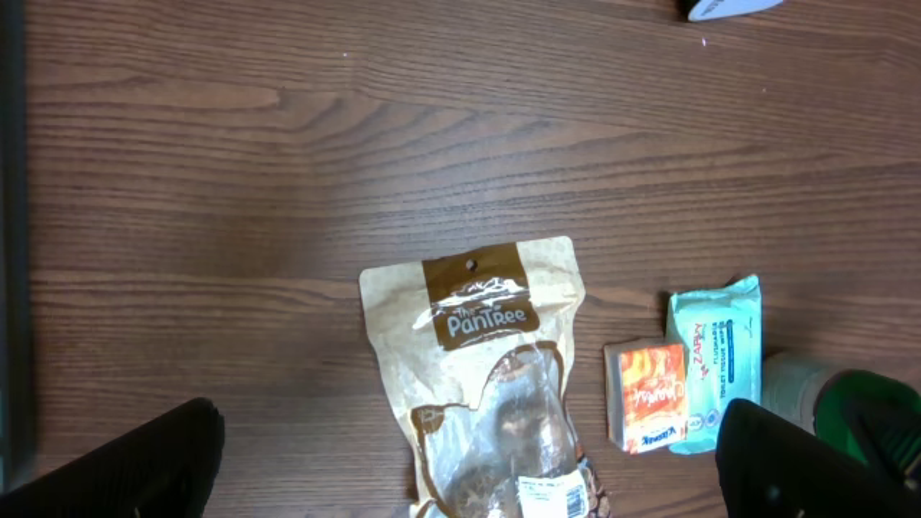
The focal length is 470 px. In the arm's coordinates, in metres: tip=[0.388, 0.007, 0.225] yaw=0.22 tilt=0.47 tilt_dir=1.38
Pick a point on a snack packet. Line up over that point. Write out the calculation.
Snack packet: at (468, 311)
Where the gripper would land: (393, 301)
Offset right in the picture ≈ 0.048 m
Offset up in the picture ≈ -0.007 m
Picture right, in the arm's axes = (cos(yaw), sin(yaw)) = (cos(0.22), sin(0.22)) = (0.976, 0.218)
Picture up, in the arm's axes = (-sin(yaw), cos(yaw)) = (-0.218, 0.976)
Move = offset right * picture right + offset up * picture up = 0.048 * (0.976, 0.218) + (-0.007) * (-0.218, 0.976) = (0.048, 0.004) m
Goal = tip + move = (0.388, 0.007) + (0.048, 0.004) = (0.436, 0.011) m
Length of the move = sqrt(0.048^2 + 0.004^2) = 0.048 m
Lined up to begin with (within 0.02 m)? 0.048 >= 0.02, so no
